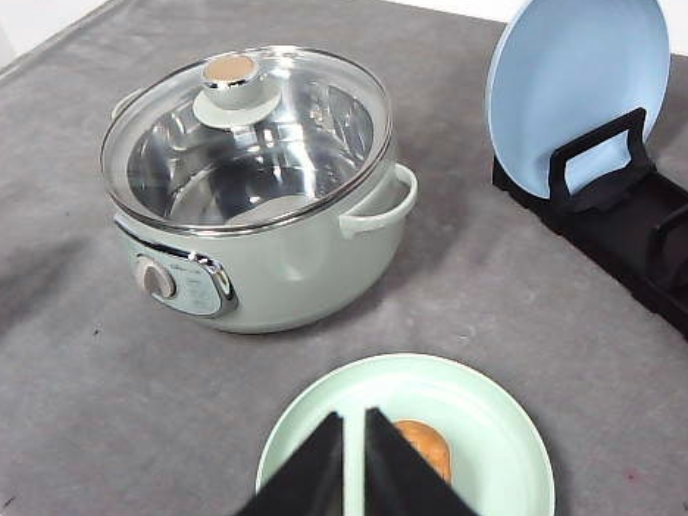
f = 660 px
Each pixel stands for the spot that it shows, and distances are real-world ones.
* **distance from pixel (682, 369) to pixel (403, 400):** 21.4cm
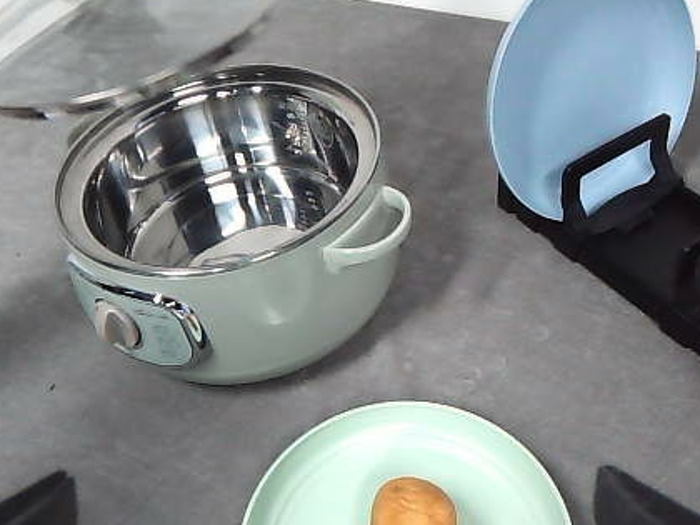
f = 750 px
* **distance from pixel (580, 215) to pixel (17, 172):** 57.2cm
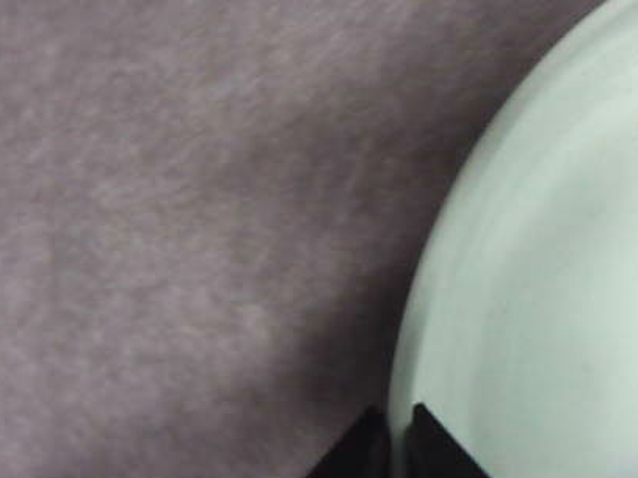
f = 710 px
* **distance from pixel (345, 253) to pixel (74, 268):** 5.4cm
